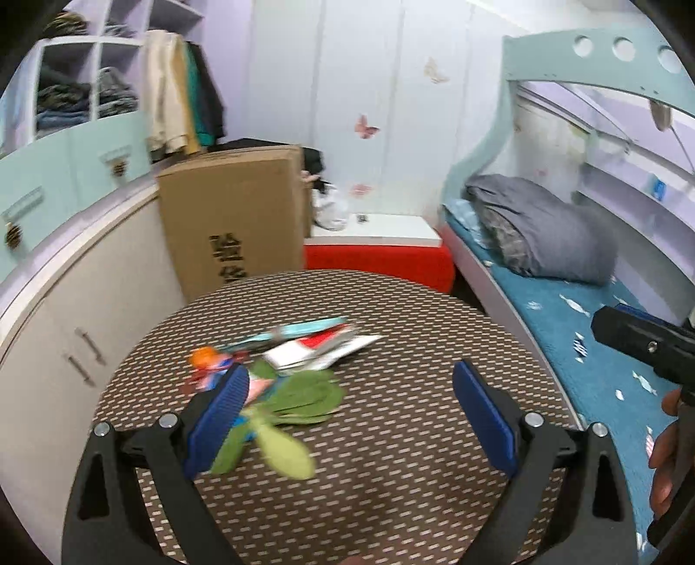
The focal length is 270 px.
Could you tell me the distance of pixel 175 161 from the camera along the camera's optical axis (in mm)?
808

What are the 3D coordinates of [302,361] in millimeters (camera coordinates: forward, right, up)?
(236, -42, -65)

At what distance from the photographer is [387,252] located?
1248mm

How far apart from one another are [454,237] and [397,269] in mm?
383

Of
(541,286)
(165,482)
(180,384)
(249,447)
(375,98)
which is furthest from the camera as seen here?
(375,98)

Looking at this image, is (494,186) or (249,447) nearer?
(249,447)

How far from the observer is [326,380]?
0.228 m

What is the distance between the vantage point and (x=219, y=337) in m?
0.305

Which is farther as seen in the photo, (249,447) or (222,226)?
(222,226)

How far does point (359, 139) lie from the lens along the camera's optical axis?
4.046ft

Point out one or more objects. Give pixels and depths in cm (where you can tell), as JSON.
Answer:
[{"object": "round desk", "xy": [390, 470], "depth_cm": 19.3}, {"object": "small orange-and-blue wrapper", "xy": [208, 363], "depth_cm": 25.5}, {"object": "white-and-red wrapper", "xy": [316, 352], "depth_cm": 24.3}, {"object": "bed", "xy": [606, 352]}, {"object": "red bench", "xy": [378, 260], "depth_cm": 126.8}, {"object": "teal packet", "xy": [300, 328], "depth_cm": 29.5}]

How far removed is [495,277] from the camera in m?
0.995

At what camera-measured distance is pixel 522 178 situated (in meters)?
1.321

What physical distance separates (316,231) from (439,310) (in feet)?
3.212

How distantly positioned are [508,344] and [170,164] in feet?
3.941

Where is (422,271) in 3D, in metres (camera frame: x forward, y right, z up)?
(1.328, 0.377, 0.095)

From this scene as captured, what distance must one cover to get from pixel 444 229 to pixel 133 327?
1.552 metres

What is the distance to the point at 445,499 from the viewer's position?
16.7 cm
